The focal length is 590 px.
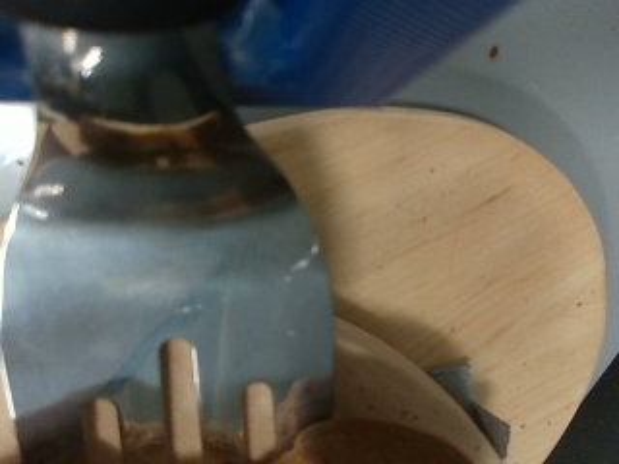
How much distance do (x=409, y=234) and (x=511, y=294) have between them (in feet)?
0.098

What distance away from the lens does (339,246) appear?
0.120 meters

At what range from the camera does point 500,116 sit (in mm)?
140

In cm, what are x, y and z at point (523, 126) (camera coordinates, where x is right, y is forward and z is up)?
(4.9, 14.2, 2.5)

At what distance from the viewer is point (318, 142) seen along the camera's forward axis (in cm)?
11.4

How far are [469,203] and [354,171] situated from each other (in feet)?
0.088

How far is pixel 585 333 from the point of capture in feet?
0.466

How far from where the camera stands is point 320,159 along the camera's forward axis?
11.5 cm

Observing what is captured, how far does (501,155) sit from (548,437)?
73 millimetres

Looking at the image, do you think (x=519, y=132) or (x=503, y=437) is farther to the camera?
(x=519, y=132)

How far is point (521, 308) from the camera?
0.444ft

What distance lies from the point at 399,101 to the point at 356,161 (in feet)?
0.079

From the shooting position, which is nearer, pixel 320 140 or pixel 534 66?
pixel 320 140

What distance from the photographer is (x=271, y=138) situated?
0.364 ft

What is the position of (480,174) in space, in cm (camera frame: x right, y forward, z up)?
(3.4, 12.5, 1.1)

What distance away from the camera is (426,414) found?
11.4cm

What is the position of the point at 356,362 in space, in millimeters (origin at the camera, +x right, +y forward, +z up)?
(7, 110, -25)

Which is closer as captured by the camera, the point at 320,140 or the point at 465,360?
the point at 320,140

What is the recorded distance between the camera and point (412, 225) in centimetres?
12.3

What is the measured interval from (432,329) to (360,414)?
0.098 feet
